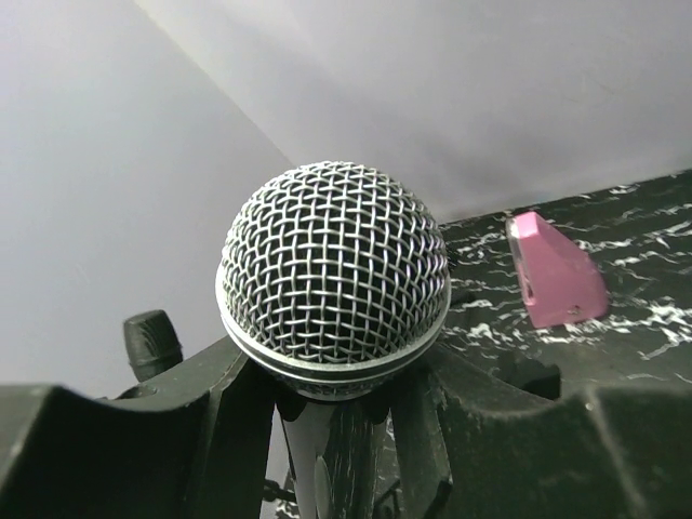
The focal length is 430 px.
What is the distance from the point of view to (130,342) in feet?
1.165

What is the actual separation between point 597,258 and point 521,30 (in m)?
0.363

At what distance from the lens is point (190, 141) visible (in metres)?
0.760

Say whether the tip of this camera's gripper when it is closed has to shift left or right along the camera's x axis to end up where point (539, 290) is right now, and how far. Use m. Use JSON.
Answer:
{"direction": "right", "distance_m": 0.289}

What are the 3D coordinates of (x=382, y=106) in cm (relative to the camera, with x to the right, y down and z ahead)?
(7.7, -27.3, 73.8)

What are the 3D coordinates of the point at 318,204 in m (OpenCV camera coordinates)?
(-0.004, -0.012, 0.086)

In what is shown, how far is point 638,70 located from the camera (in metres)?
0.570

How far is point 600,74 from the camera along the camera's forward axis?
1.927 ft

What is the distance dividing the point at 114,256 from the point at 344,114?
46.1 centimetres

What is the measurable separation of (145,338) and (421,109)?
0.576 m

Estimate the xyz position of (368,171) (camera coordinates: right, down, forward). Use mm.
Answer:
(7, -20, 93)

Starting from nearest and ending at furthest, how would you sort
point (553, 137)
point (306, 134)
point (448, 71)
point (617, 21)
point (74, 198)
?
1. point (617, 21)
2. point (74, 198)
3. point (448, 71)
4. point (553, 137)
5. point (306, 134)

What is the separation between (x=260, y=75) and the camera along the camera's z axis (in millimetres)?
758

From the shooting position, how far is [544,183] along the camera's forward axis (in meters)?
0.783

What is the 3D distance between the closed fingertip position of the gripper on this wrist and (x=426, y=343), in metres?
0.061

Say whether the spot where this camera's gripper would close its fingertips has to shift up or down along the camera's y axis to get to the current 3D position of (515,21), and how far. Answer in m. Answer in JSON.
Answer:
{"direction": "up", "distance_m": 0.342}

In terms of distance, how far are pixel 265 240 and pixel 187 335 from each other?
0.679 metres

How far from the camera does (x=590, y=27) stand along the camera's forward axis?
54.2cm

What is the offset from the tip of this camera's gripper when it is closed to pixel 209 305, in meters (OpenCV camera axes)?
(-0.226, 0.057, 0.599)

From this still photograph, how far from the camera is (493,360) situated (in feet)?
2.232

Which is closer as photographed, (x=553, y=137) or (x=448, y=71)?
(x=448, y=71)

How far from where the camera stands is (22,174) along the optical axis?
22.01 inches

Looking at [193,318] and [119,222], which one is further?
[193,318]

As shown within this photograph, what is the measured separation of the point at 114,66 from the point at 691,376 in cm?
92.7

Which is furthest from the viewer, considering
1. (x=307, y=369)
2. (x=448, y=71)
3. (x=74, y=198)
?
(x=448, y=71)

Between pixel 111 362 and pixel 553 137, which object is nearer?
pixel 111 362

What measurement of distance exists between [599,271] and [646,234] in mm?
88
